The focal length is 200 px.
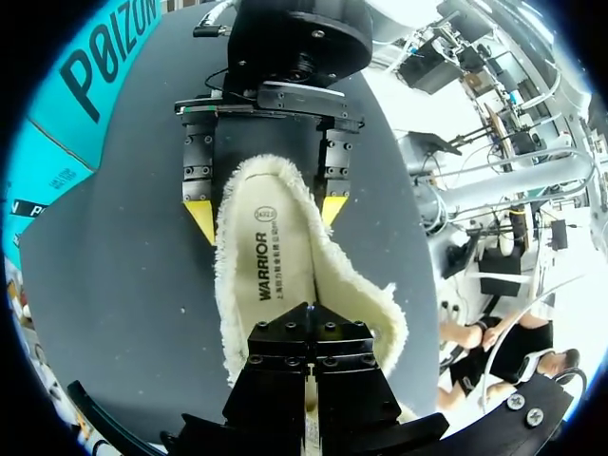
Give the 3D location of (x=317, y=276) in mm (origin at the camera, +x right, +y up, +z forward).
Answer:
(5, -31, 142)

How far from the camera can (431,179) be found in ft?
3.060

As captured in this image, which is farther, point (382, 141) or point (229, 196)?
point (382, 141)

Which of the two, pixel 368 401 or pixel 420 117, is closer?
pixel 368 401

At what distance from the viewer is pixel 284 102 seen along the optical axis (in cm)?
10.9

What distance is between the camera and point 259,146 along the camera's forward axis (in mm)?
174

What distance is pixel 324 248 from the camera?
0.128 metres

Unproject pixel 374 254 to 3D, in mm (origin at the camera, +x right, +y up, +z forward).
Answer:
(70, -22, 209)

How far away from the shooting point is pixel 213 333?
0.478 ft

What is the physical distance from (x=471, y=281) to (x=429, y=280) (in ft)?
6.591

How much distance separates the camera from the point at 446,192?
0.800 meters

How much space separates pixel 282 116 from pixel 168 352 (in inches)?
10.32

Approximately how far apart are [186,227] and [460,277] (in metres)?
1.995

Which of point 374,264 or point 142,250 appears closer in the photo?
point 142,250

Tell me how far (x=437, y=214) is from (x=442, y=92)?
2.486 metres

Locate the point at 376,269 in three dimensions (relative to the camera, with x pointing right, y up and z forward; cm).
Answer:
(7.2, -3.8, 20.9)

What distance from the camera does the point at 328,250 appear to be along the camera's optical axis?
0.406 ft

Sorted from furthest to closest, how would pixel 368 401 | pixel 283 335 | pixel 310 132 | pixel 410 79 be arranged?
pixel 410 79
pixel 310 132
pixel 283 335
pixel 368 401

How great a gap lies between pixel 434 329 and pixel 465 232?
1.078 metres

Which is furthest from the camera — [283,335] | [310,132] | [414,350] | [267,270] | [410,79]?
[410,79]

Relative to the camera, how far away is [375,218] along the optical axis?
213 mm

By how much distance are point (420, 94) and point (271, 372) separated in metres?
2.491

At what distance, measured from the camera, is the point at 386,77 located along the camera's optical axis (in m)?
1.367
